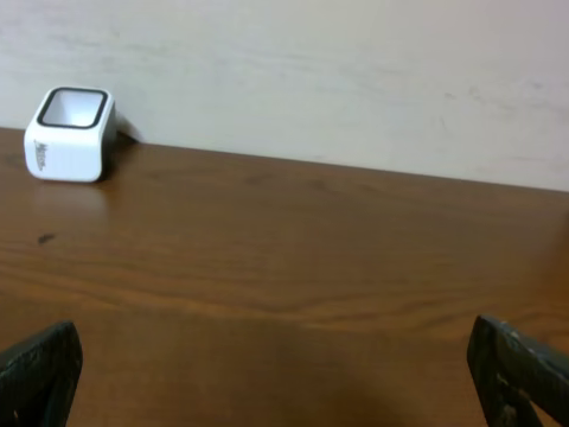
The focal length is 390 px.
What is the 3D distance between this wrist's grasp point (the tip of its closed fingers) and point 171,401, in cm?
19.5

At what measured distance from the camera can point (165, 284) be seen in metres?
0.344

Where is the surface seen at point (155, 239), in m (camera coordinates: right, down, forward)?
(-0.135, 0.027, 0.398)

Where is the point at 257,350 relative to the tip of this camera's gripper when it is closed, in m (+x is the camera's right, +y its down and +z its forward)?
(-0.017, 0.072, 0.203)

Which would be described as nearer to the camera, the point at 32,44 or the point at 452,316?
the point at 452,316

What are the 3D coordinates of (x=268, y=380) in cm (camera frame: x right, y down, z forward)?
(-1.2, 12.0, 27.7)

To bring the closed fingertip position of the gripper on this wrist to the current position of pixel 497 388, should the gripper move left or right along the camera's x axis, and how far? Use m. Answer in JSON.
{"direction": "right", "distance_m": 0.051}

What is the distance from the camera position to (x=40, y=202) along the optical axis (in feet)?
1.386

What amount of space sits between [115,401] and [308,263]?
0.711ft

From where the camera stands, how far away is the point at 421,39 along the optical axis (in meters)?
0.539

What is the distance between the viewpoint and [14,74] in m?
0.546

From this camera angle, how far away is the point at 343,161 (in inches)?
24.67

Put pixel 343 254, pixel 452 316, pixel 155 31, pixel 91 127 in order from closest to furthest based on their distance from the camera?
pixel 452 316 < pixel 343 254 < pixel 91 127 < pixel 155 31

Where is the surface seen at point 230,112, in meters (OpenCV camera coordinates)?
(-0.083, -0.154, 0.582)

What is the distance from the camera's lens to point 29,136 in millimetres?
438

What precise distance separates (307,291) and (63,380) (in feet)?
0.950

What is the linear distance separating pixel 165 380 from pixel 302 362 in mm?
102

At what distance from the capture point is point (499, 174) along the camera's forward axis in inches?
25.43

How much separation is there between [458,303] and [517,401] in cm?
32.3

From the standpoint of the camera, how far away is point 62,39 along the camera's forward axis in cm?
52.4

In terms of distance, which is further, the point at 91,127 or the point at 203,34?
the point at 203,34

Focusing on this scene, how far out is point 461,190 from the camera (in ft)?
2.010

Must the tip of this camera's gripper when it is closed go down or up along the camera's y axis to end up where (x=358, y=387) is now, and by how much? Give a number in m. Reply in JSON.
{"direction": "down", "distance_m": 0.092}

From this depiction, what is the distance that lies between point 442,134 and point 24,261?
1.896 ft

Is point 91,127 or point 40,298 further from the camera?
point 91,127

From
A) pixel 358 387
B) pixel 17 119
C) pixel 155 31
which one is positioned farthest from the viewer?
pixel 17 119

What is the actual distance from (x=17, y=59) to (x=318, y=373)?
1.937 ft
